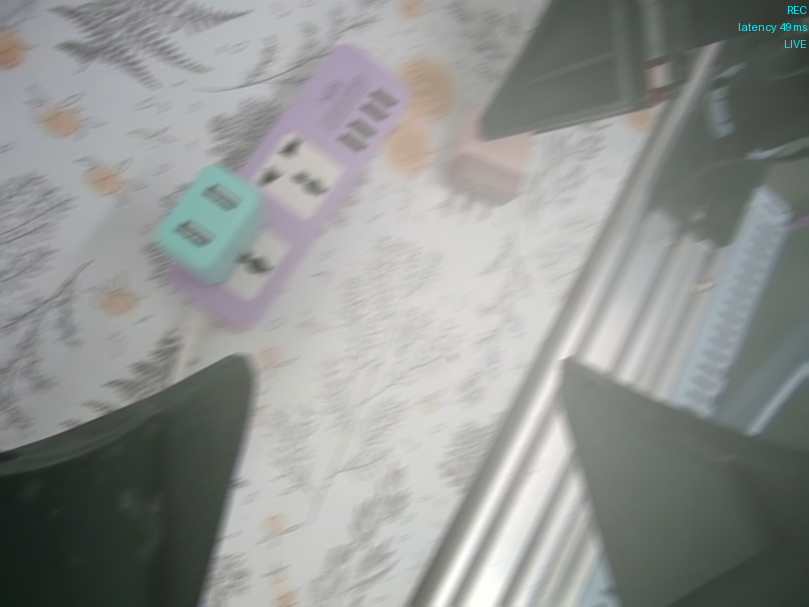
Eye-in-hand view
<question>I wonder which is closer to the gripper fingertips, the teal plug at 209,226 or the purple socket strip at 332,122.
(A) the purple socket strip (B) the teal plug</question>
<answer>B</answer>
